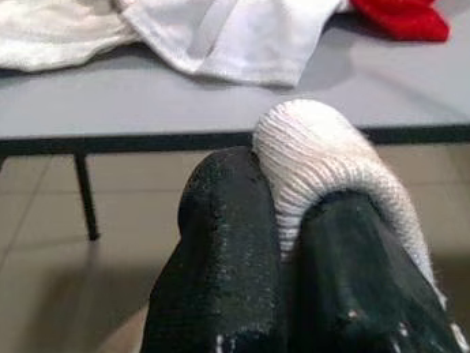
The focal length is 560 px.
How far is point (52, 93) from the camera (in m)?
0.383
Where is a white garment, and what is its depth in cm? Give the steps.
Pixel: (230, 19)
Edge pixels: (127, 9), (323, 24)
Size in pixels = √((323 − 127)² + (24 − 9)²) = 197 px
Actual size ≈ 15.1 cm
Distance from the camera = focal length × actual size ÷ size in pixels = 560 × 15.1 ÷ 197 = 42.9 cm
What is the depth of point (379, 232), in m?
0.068
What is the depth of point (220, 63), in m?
0.386
